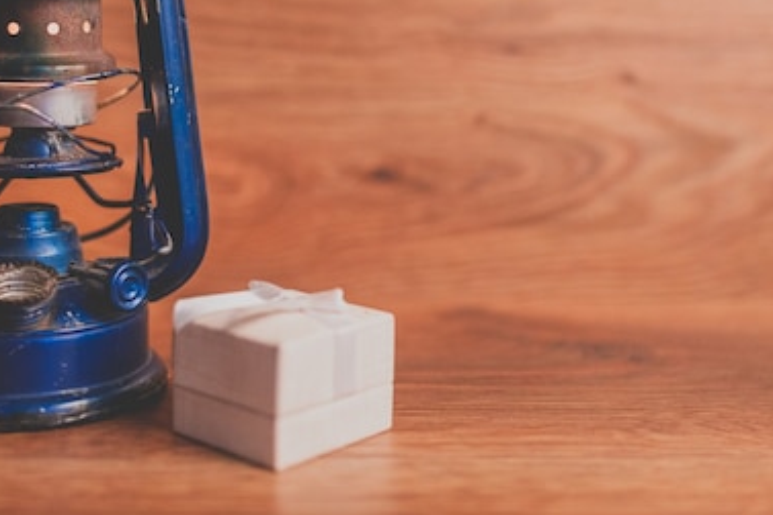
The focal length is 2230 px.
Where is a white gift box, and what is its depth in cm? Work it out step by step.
Location: (281, 372)
Opposite edges: (173, 370), (392, 376)
Span in the image = √((392 - 173)² + (376 - 370)²) = 219 px
Real span ≈ 7.5 cm
Distance from the camera = focal length × real span / span in the image = 2230 × 7.5 / 219 = 76.4 cm
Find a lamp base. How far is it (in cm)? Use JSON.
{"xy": [21, 364], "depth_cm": 78.1}
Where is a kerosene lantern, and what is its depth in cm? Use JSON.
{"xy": [31, 136], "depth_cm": 81.6}
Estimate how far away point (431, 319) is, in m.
0.937
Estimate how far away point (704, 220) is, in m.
0.967
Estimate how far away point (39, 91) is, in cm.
81.0
